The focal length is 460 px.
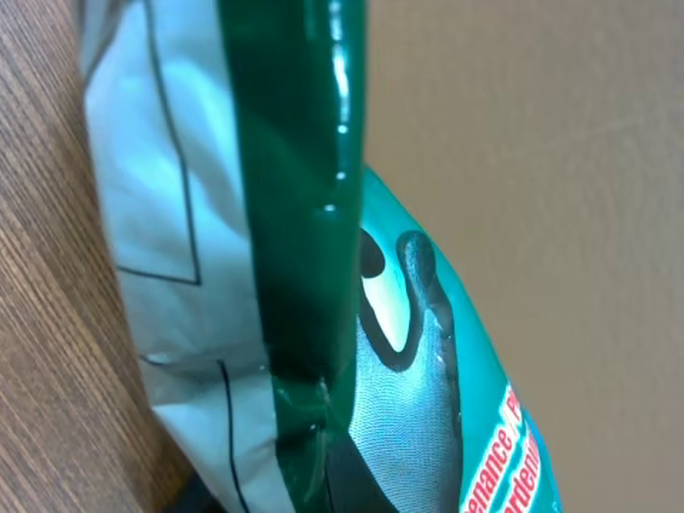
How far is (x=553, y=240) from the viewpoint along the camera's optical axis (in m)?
0.223

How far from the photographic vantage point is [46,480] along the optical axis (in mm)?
148

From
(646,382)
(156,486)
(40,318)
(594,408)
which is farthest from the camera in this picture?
(594,408)

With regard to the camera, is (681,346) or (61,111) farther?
(681,346)

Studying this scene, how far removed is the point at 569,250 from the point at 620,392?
8.1 centimetres

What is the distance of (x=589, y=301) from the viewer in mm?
228

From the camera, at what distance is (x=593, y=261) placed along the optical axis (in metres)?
0.217

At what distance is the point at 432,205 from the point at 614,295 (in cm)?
9.3

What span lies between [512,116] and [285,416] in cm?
18.3

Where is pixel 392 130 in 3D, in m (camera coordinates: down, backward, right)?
(-0.066, -0.245, 0.026)

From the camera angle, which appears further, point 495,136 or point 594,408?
point 594,408

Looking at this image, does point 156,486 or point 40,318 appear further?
point 156,486

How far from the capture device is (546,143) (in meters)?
0.204

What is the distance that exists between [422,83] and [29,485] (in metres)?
0.227

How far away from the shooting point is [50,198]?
0.160 meters

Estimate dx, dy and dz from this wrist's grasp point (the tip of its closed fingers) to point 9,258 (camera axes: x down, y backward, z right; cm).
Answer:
(-3.4, -5.4, -10.5)

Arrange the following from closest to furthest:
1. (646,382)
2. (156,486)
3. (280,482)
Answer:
(280,482) < (156,486) < (646,382)

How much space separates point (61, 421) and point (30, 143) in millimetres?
101

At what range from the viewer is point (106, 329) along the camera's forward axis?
0.169 metres

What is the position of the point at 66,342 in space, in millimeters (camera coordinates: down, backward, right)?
(31, -158, -100)

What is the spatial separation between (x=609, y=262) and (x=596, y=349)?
5.0 centimetres

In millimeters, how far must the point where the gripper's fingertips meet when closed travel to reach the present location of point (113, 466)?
112

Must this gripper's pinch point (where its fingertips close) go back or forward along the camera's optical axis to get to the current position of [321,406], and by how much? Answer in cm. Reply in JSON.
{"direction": "back", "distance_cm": 2.7}

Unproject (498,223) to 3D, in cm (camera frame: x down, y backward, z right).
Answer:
(-1.6, -23.6, 7.6)

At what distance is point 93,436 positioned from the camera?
16.0cm

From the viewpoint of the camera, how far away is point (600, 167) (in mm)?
196

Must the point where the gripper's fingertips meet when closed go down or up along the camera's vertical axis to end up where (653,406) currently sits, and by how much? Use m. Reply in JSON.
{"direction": "down", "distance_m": 0.037}
